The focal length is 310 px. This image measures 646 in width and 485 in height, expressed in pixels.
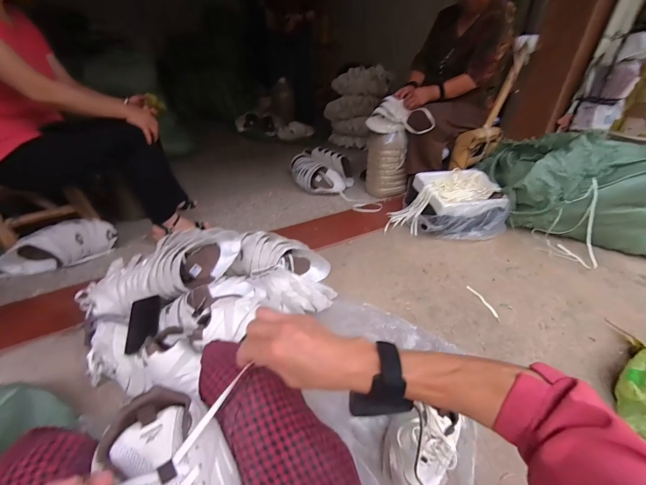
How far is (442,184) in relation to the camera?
1.370 meters

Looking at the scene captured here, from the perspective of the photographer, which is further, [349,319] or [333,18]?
[333,18]

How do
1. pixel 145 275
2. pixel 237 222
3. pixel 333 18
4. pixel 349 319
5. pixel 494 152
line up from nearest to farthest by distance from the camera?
pixel 145 275 → pixel 349 319 → pixel 237 222 → pixel 494 152 → pixel 333 18

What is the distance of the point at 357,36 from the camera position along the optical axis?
220.8 centimetres

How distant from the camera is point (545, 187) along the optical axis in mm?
1251

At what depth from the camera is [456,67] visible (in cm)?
137.8

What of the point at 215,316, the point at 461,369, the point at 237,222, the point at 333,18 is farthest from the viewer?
the point at 333,18

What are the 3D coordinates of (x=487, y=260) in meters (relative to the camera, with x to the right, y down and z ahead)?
(0.662, 0.072, 1.242)

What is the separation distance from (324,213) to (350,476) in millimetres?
1185

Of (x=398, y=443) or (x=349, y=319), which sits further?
(x=349, y=319)

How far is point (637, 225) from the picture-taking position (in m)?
1.279

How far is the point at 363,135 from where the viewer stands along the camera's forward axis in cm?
212.0

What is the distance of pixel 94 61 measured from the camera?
69.25 inches

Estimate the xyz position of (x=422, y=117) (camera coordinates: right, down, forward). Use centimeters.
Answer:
(42.2, -53.0, 130.6)

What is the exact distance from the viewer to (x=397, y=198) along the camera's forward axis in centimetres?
148.0

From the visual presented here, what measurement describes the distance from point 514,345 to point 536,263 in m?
0.452

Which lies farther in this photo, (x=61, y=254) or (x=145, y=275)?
(x=61, y=254)

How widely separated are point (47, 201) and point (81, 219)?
0.121m

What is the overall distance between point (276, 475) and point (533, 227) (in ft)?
4.601

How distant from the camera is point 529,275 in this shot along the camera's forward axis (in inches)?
47.87

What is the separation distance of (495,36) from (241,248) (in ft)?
4.356

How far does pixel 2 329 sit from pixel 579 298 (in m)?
1.897

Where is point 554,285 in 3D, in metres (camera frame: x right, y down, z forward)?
(0.880, 0.164, 1.168)
